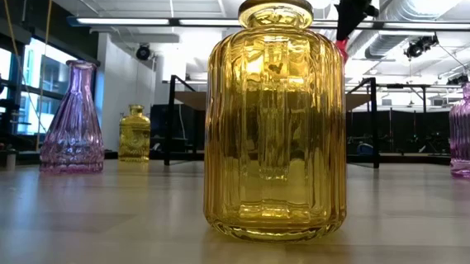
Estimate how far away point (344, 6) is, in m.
0.601
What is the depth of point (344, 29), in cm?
63.3
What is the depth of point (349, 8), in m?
0.594
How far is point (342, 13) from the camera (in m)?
0.625
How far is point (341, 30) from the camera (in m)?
0.638
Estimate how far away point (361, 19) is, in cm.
62.9
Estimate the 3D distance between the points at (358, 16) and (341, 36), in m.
0.055
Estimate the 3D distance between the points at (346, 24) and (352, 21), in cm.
1.4
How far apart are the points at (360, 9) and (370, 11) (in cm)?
7.2
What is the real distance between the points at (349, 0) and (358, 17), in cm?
8.3
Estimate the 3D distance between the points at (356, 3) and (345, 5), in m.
0.023
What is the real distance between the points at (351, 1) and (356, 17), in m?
0.062
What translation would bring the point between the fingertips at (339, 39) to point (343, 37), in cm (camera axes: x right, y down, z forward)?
0.6, -0.2, -0.7
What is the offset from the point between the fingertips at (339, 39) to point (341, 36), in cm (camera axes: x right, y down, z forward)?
0.1, -0.3, -0.9
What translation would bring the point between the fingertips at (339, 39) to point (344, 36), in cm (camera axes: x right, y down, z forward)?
0.8, -0.3, -0.8
